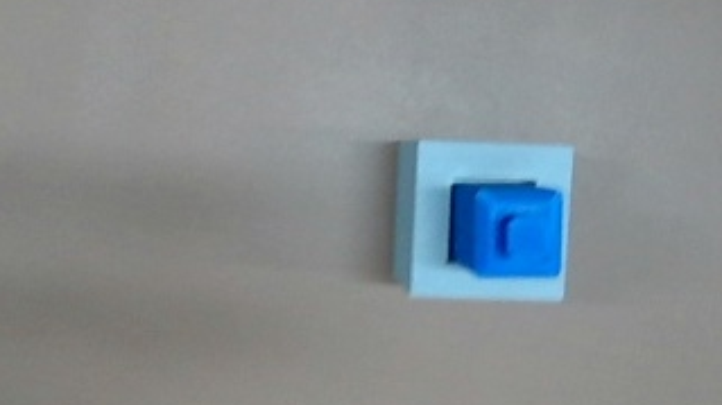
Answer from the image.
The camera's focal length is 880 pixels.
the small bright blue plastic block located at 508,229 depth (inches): 18.6
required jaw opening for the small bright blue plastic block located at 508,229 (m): 0.063
